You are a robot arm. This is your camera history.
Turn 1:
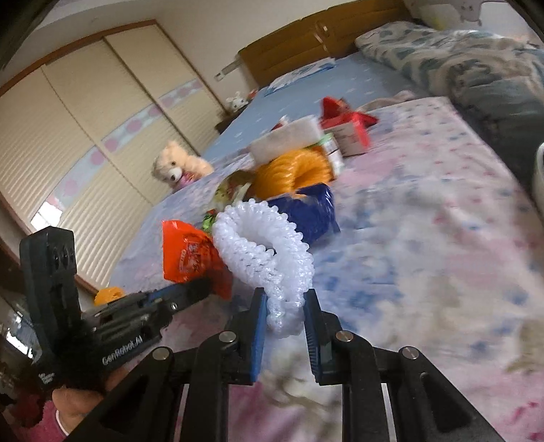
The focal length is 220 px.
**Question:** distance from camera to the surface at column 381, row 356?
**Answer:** 2.4 in

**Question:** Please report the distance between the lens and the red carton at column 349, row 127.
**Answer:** 9.2 in

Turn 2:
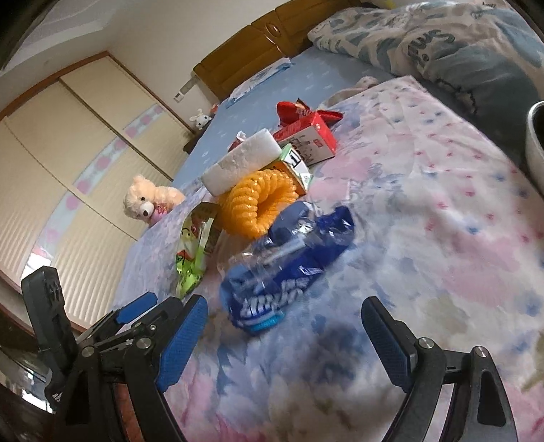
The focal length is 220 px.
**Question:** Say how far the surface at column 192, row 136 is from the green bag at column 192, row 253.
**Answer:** 102.5 in

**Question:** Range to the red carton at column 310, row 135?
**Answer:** 8.6 in

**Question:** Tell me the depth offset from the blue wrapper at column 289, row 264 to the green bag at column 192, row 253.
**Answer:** 4.2 in

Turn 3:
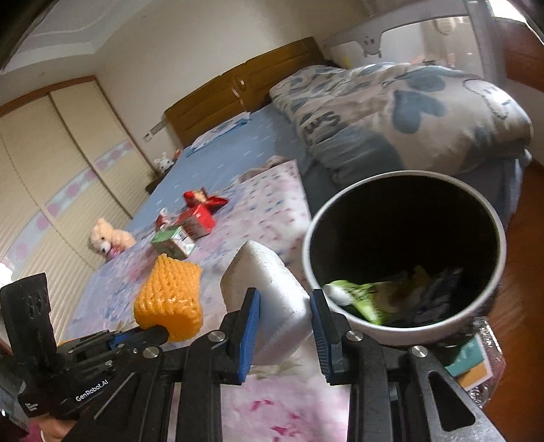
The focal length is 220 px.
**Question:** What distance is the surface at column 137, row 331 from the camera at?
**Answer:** 6.2 in

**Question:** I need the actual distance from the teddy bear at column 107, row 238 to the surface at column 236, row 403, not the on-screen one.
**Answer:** 29.5 in

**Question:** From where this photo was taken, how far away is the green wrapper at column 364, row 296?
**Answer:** 8.2 in

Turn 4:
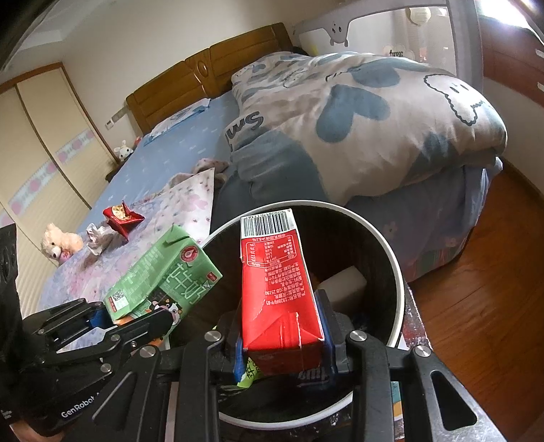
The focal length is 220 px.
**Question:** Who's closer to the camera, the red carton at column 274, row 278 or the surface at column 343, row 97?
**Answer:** the red carton at column 274, row 278

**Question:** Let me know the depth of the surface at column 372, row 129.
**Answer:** 10.4 in

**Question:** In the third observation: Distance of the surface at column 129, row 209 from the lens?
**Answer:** 77.0 in

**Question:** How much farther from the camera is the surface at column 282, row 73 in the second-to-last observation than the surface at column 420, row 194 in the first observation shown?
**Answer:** 67.8 in

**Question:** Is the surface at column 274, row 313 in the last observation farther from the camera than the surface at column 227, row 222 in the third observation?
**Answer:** no

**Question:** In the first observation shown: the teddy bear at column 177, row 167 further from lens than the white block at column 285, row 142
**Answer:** yes

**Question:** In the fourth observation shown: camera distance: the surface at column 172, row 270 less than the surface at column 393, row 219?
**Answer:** yes

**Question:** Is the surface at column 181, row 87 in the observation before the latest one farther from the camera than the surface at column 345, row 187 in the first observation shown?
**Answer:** yes

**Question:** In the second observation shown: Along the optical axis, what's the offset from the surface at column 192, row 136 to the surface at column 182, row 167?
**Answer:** -48.6 in

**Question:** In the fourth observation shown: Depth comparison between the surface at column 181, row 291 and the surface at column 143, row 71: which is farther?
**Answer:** the surface at column 143, row 71

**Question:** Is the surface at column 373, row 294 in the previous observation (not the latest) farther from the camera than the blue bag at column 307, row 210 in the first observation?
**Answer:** yes

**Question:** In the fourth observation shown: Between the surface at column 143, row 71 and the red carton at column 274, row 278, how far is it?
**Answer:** 102.5 in

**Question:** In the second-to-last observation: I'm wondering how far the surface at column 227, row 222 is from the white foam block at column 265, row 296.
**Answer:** 10.9 in

